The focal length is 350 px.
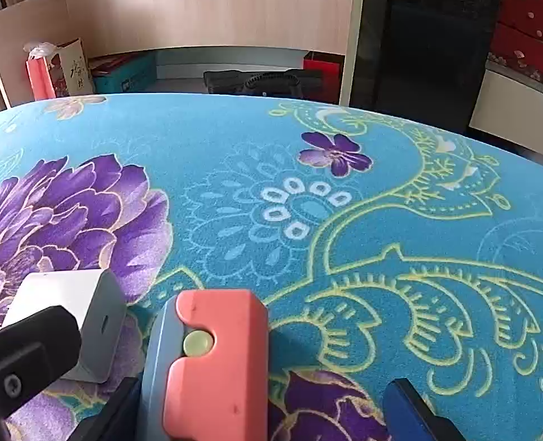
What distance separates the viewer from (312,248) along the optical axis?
0.154 metres

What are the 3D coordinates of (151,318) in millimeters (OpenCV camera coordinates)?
(-49, 38, 129)

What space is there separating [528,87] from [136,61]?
1.537m

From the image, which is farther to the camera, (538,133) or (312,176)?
(538,133)

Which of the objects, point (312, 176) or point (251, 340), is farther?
point (312, 176)

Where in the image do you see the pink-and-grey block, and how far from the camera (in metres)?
(217, 398), 0.085 metres

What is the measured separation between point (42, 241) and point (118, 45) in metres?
1.481

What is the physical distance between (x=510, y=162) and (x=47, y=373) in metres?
0.306

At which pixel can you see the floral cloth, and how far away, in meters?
(378, 217), 0.169 meters

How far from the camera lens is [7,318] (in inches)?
4.04

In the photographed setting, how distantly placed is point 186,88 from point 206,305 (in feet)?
4.919

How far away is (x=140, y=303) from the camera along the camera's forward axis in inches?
5.28

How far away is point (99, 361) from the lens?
0.346 ft

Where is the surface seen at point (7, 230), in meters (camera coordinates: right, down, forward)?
(-0.163, -0.003, 0.169)

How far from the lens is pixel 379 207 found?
175 millimetres

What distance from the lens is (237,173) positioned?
0.194 meters

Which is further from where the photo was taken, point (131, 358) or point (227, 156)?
point (227, 156)

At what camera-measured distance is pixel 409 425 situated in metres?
0.080

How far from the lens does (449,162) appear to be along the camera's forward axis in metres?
0.210
